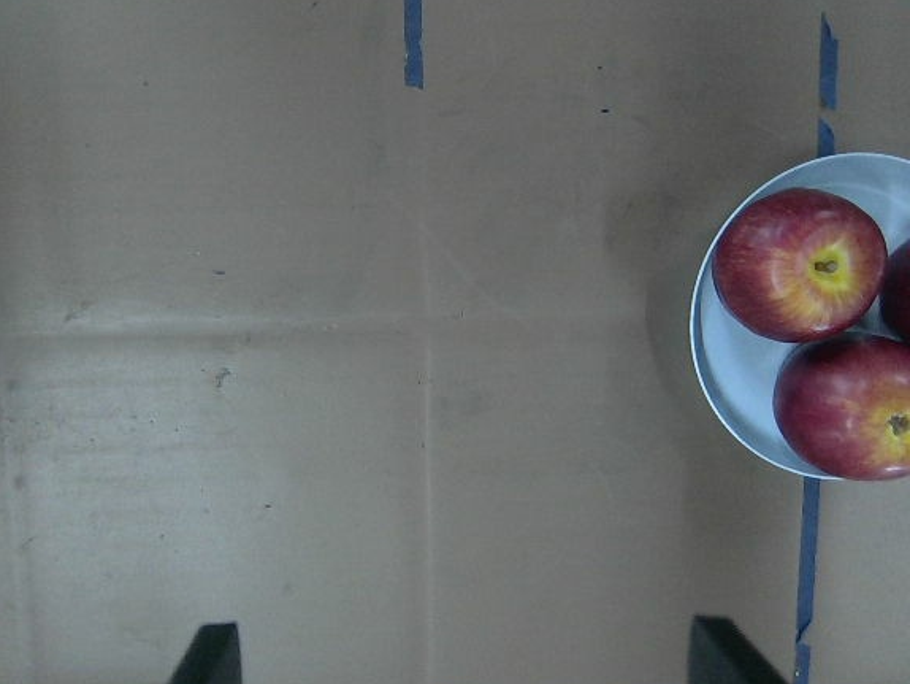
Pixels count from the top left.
planar end effector move to the plate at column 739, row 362:
18 centimetres to the right; 4 centimetres up.
side shift to align with the apple at column 799, row 261:
18 centimetres to the right.
gripper advance to level with the plate:
27 centimetres.
Tool tip up/down in camera frame to the apple at column 799, row 261:
Up.
